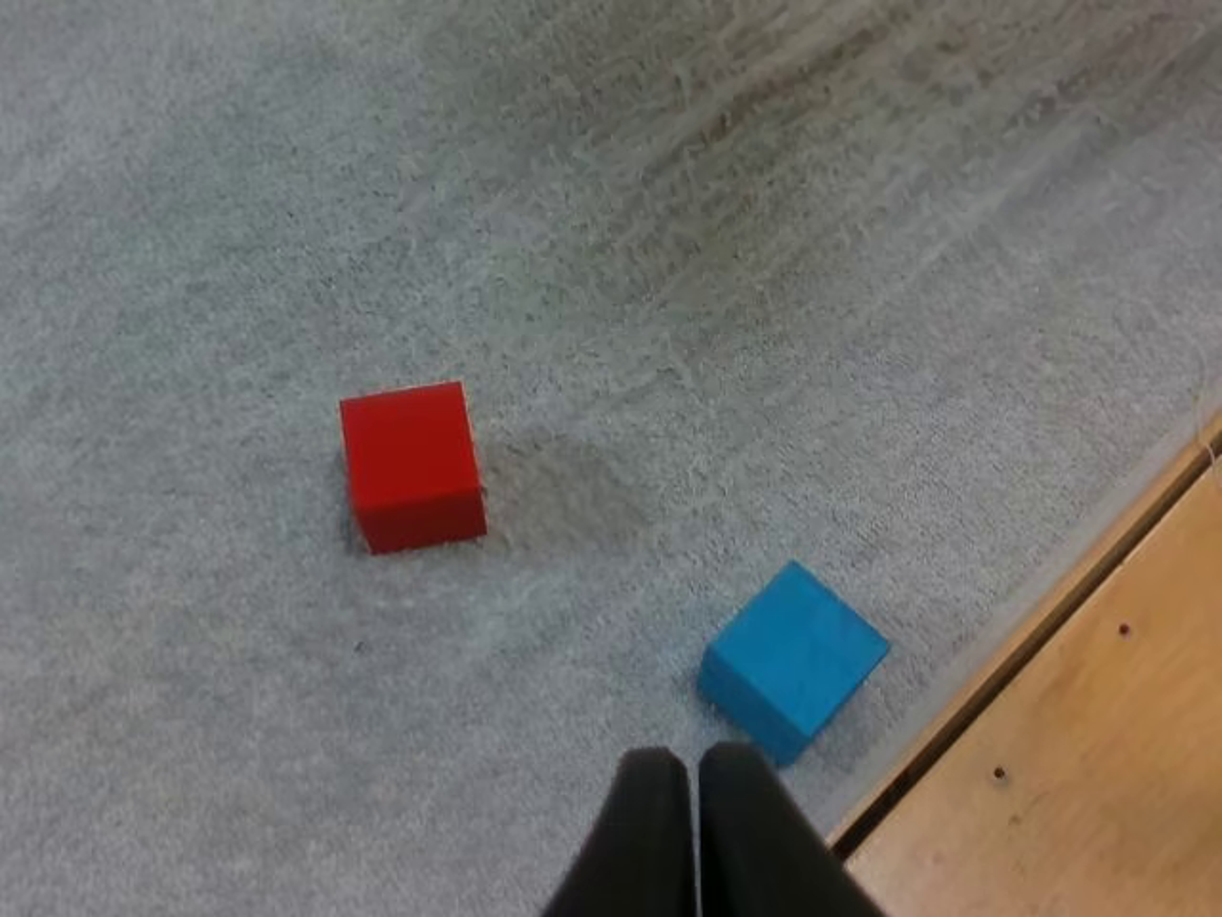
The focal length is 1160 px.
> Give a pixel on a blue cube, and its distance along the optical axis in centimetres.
x=793, y=660, 33.9cm
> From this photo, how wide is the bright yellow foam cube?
no bright yellow foam cube in this image
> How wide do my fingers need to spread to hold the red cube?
3.9cm
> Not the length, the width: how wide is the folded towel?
folded towel not found
